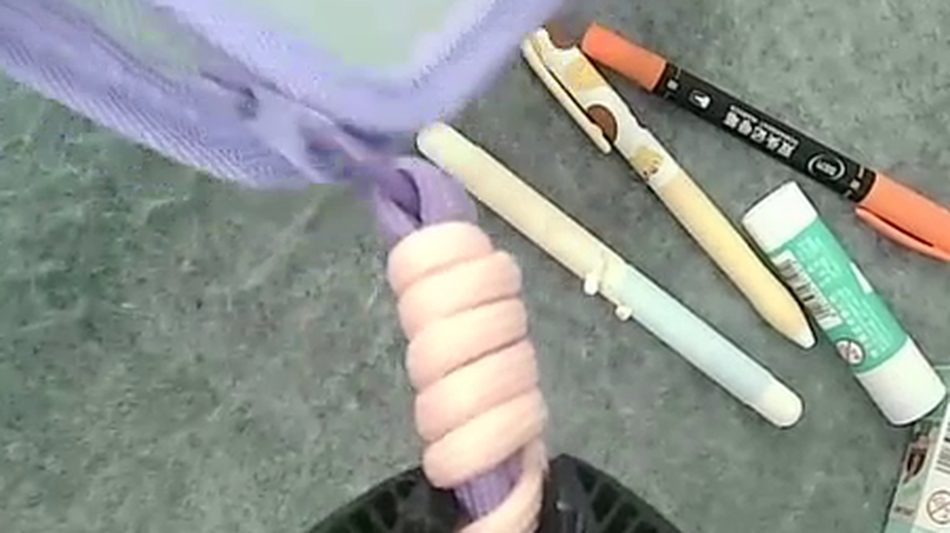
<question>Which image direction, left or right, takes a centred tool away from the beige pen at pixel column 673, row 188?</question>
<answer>Left</answer>
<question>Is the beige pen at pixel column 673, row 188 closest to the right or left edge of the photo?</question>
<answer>Right</answer>
